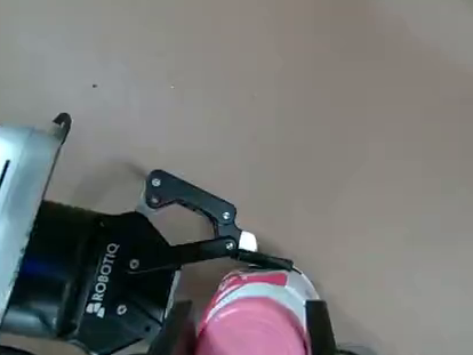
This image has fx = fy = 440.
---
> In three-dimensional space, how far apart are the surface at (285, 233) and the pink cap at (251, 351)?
I'd say 8.3 inches.
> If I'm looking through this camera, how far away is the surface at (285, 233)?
Maybe 14.1 inches.
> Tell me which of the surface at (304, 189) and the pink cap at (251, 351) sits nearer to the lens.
Closer: the pink cap at (251, 351)
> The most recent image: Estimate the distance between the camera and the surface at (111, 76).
The surface at (111, 76) sits about 15.7 inches away.
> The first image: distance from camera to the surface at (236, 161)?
Approximately 14.7 inches.
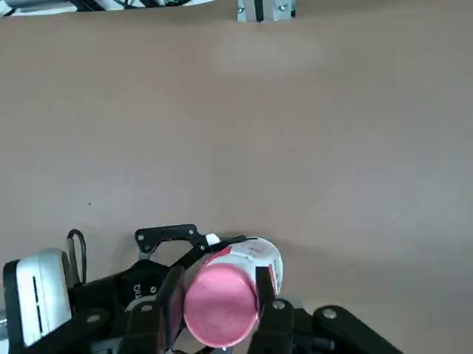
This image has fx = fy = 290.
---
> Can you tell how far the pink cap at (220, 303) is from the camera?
5.9 inches, roughly.
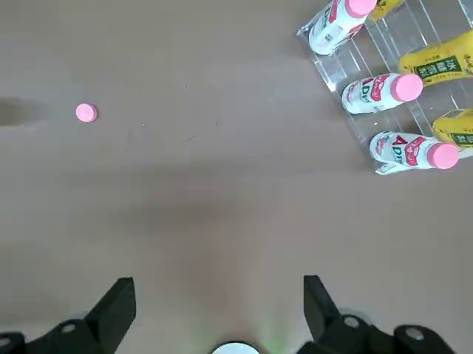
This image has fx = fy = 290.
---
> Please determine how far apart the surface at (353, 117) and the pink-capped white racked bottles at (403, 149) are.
About 5.8 inches apart.
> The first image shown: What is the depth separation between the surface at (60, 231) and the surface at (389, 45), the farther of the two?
My estimate is 4.9 inches.
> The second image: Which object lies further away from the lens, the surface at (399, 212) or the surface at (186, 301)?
I think the surface at (399, 212).
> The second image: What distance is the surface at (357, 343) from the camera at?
Roughly 3.3 inches.
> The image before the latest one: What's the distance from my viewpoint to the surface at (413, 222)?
13.1 inches from the camera.
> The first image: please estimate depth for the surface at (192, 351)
5.7 inches from the camera.
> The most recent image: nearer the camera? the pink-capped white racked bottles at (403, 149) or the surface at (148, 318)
the pink-capped white racked bottles at (403, 149)
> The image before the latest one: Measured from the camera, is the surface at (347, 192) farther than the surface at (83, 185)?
no
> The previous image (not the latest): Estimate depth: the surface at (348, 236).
Looks like 13.4 inches.
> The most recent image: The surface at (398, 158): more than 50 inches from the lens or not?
no
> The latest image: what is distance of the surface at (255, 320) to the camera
28.3 inches or so.
